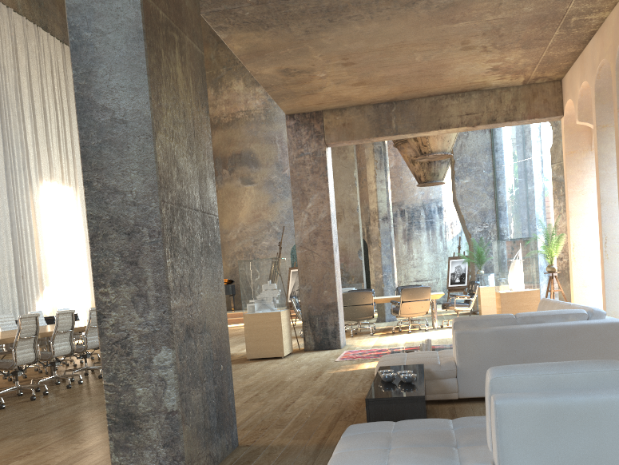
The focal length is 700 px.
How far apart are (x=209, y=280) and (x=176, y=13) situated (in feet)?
5.45

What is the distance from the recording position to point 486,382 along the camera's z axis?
9.19ft

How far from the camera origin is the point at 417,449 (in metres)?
2.93

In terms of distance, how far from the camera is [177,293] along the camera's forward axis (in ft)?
13.1

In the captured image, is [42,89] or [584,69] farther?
[42,89]

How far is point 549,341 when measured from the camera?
574 centimetres

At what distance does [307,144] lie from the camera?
38.2 ft

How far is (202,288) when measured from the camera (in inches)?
175

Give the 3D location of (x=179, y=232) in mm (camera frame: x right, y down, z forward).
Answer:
(-761, 4, 4125)

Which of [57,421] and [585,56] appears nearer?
[57,421]

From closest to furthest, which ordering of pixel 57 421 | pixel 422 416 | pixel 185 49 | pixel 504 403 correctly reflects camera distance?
pixel 504 403 → pixel 422 416 → pixel 185 49 → pixel 57 421

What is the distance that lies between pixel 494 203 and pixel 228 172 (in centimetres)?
1127

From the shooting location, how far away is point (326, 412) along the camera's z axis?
5.87 metres

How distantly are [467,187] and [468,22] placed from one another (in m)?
9.62

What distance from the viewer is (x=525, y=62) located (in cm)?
998

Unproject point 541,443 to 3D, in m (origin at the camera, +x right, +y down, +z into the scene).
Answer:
(0.88, 0.79, 2.59)

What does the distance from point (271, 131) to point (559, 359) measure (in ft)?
68.7

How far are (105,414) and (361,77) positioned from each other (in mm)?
5763

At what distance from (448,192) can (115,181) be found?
21.9 metres

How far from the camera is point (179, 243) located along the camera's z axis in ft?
13.5

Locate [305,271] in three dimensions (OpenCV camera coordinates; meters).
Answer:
(-0.07, 0.64, 11.52)

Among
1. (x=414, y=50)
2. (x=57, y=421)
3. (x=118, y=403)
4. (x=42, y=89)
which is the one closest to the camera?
(x=118, y=403)

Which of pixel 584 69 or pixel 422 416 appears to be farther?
pixel 584 69
